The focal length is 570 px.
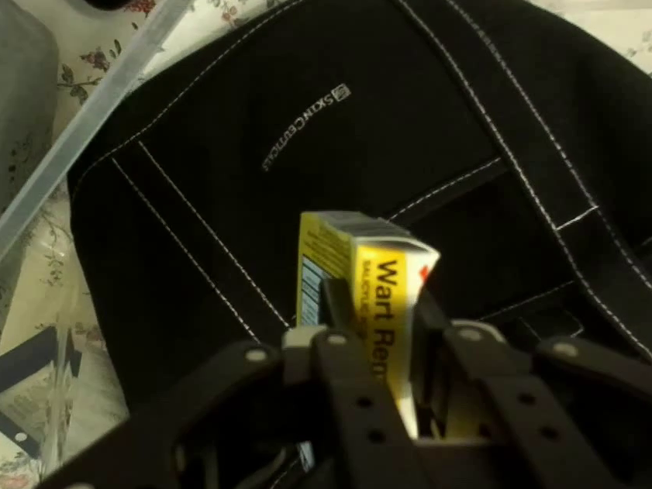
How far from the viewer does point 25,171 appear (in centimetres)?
37.7

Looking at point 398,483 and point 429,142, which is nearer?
point 398,483

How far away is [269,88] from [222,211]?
0.313ft

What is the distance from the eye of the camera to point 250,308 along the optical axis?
41.3 centimetres

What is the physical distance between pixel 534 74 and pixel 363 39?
0.106 metres

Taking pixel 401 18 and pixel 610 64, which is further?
pixel 401 18

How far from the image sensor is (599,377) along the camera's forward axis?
11.7 cm

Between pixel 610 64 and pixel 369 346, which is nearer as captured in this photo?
pixel 369 346

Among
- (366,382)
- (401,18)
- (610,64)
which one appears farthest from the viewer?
(401,18)

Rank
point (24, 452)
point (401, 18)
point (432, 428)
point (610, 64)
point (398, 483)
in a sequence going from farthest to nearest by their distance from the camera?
point (24, 452) > point (401, 18) > point (610, 64) > point (432, 428) > point (398, 483)

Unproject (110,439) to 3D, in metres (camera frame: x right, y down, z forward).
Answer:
(-0.036, 0.032, 0.091)

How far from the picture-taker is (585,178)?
334 mm

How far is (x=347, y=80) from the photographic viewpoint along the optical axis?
369mm

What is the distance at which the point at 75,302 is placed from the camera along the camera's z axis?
52.0cm

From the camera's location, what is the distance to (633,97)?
0.324 meters

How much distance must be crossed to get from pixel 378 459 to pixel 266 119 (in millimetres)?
335

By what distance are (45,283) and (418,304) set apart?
466 mm

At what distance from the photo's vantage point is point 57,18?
1.394 ft

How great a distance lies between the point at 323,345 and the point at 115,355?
308 millimetres

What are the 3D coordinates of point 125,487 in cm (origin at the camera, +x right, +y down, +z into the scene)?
(-2.9, 3.6, 8.1)

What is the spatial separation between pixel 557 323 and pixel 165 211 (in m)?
0.284

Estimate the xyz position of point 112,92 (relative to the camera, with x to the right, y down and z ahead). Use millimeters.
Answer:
(-86, -61, 222)

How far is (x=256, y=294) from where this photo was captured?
0.413 m
